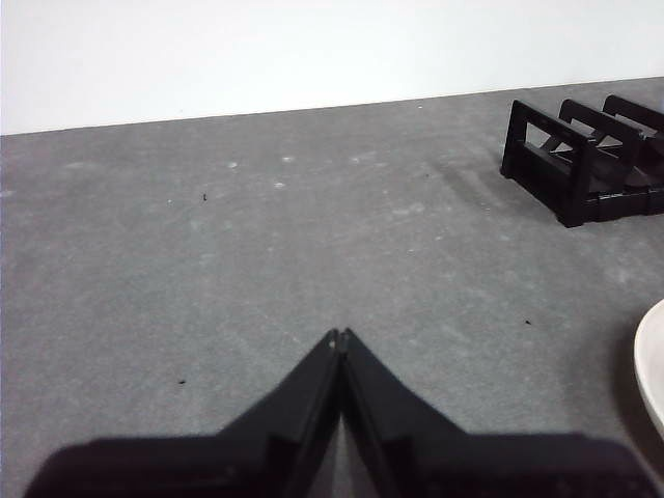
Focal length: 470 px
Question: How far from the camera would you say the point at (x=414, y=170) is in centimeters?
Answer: approx. 52.2 centimetres

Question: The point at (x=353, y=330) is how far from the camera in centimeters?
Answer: approx. 30.7 centimetres

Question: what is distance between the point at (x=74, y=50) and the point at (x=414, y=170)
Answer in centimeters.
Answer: approx. 49.3 centimetres

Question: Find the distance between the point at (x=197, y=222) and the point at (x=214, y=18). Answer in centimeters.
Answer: approx. 36.4 centimetres

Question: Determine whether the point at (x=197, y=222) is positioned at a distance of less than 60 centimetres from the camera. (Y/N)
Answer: Y

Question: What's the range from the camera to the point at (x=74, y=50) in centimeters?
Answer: approx. 64.1 centimetres

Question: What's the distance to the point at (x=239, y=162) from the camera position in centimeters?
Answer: approx. 56.1 centimetres

